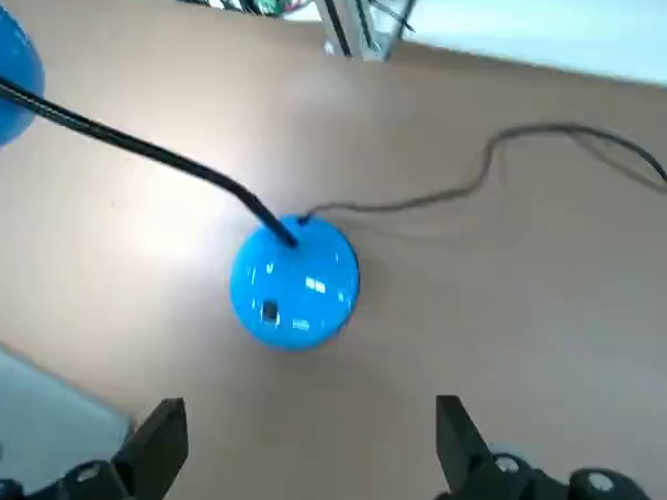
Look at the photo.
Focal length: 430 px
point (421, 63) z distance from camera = 18 inches.
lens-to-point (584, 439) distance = 14 inches.
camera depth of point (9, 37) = 9 inches.
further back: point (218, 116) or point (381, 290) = Point (218, 116).
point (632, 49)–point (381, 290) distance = 14 inches.
